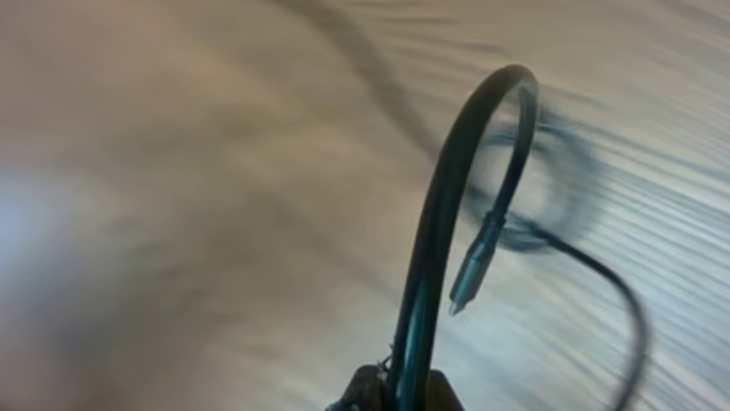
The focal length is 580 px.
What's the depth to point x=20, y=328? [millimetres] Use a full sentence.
The estimated depth of point x=20, y=328 from the camera is 523 millimetres.
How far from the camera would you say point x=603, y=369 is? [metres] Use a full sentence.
The camera is separated from point x=603, y=369 by 0.363 metres.
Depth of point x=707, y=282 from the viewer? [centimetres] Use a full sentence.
The depth of point x=707, y=282 is 35.0 centimetres.
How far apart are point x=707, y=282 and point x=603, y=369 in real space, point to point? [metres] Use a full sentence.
Measured in 3D, the distance from point x=707, y=282 to point x=603, y=369 is 0.087 metres.
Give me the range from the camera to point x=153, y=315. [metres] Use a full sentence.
Point x=153, y=315 has a depth from the camera of 0.481 metres.
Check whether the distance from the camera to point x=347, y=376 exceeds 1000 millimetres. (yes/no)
No
